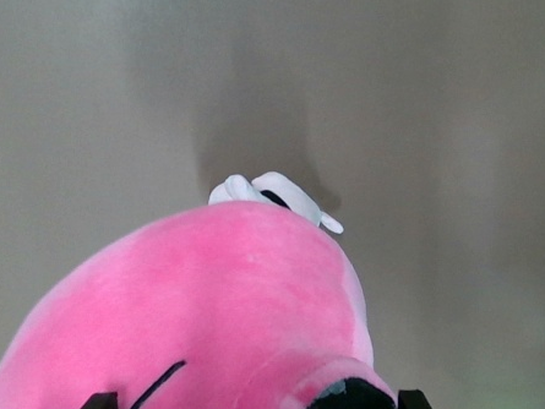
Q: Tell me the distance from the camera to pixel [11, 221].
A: Around 50.9 cm.
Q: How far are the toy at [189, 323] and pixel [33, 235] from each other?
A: Around 42.1 cm.
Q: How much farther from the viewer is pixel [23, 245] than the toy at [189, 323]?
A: Around 35.5 cm.
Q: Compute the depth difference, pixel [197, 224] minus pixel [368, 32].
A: Around -30.6 cm.
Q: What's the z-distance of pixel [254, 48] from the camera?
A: Around 49.4 cm.
